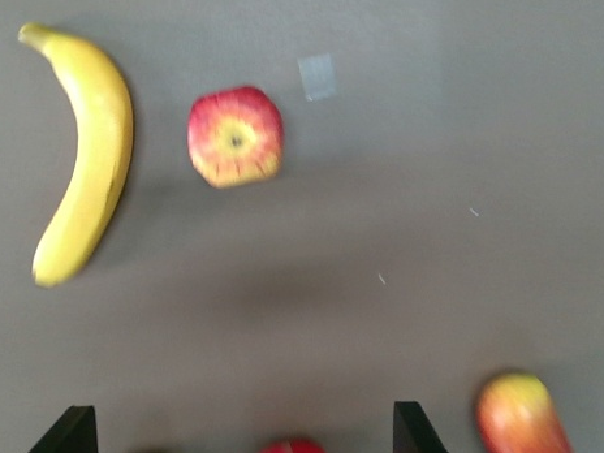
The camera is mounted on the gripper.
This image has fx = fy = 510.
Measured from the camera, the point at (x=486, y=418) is forty-two centimetres away.
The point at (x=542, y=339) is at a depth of forty-four centimetres.
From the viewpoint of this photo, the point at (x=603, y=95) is thirty-nine centimetres away.
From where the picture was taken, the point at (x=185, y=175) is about thirty-nine centimetres away.
